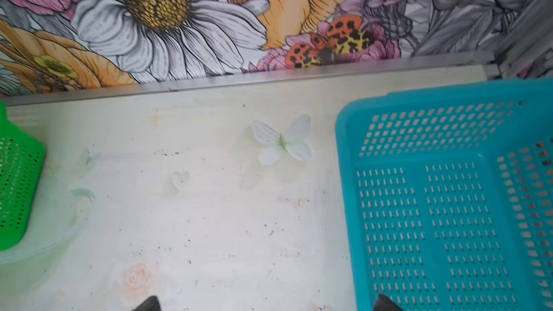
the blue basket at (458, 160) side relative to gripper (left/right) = right
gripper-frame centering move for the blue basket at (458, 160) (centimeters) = right: 28.7, down: 2.4
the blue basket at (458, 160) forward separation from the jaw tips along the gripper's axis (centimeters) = 23.4
